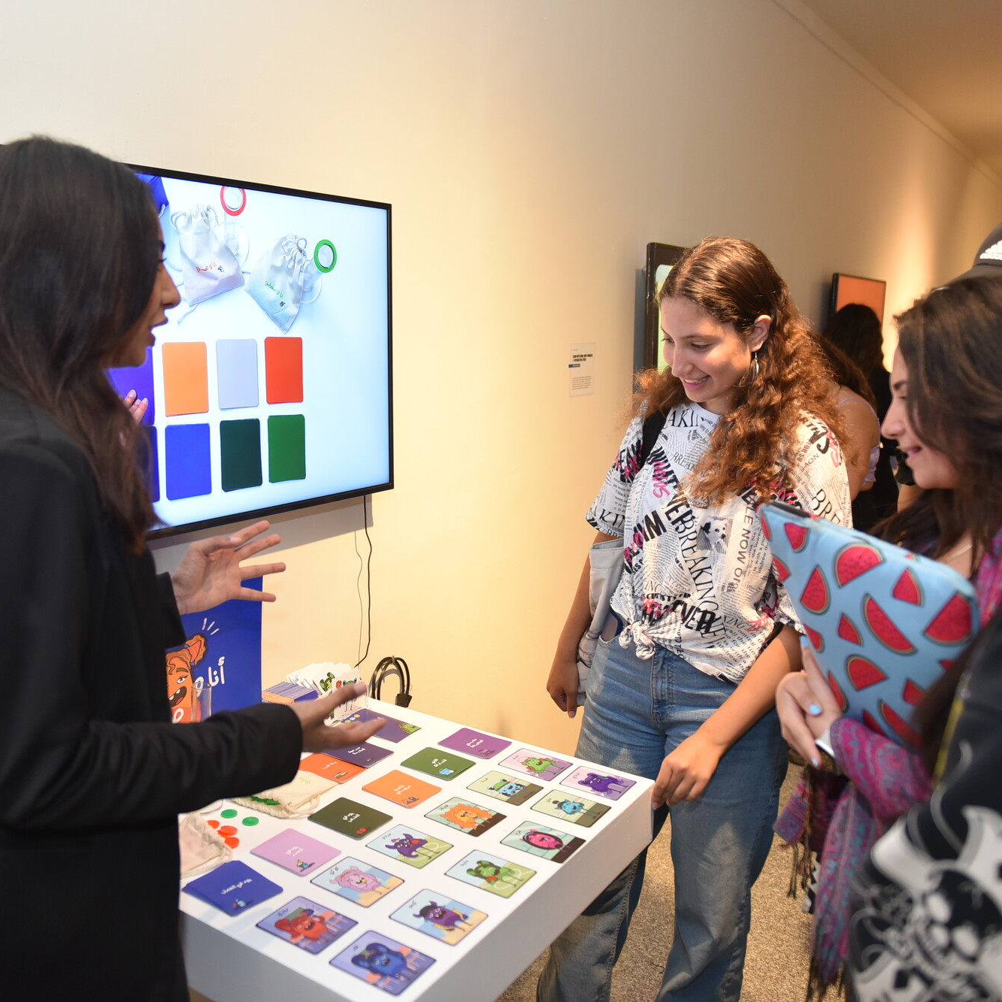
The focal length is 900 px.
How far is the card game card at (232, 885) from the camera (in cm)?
123.6
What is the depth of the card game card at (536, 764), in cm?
161.2
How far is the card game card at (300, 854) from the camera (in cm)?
133.2
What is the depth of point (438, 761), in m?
1.616
